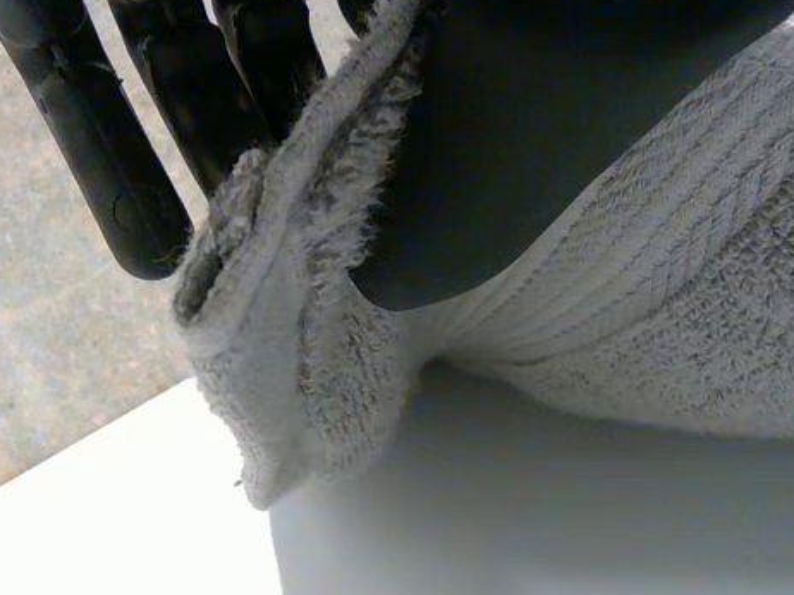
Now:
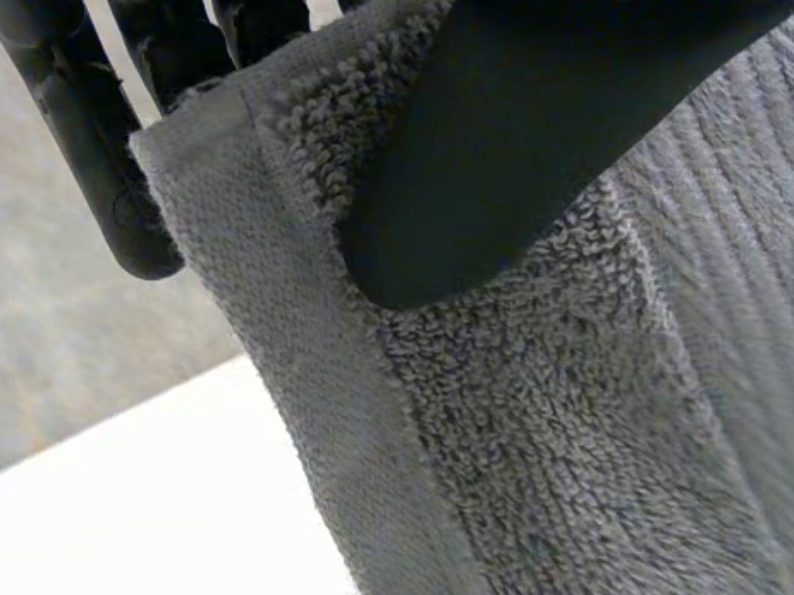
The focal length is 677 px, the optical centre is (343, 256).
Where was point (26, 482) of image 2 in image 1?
out of view
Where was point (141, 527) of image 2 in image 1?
[104, 551]
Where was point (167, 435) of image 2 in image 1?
[138, 451]
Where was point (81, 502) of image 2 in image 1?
[45, 530]
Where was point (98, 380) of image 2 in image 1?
[67, 398]
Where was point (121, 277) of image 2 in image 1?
[82, 286]
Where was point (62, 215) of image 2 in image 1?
[14, 224]
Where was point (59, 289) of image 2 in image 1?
[16, 303]
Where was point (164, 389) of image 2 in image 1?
[139, 402]
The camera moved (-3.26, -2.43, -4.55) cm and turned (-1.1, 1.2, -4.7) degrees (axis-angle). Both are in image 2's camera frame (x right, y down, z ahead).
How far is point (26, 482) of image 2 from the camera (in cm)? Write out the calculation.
In image 1: out of view, so can't triangulate
Estimated depth ≈ 56.9 cm
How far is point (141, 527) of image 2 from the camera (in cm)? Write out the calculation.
In image 1: (104, 551)
Lens distortion: small
Corrected for the turn = (104, 551) rotated by (1.1, -1.2, 4.7) degrees = (67, 517)
Disparity in x = 67 - 141 = -74 px
Pixels from centre = 67 - 343 = -276 px
Depth = (focal length · move right - pixels from centre · move ahead) / disparity = (677 · (-3.26) - (-276) · (-4.55)) / (-74) = (-2207.02 - 1255.8) / (-74) = -3462.82 / (-74) = 46.8 cm
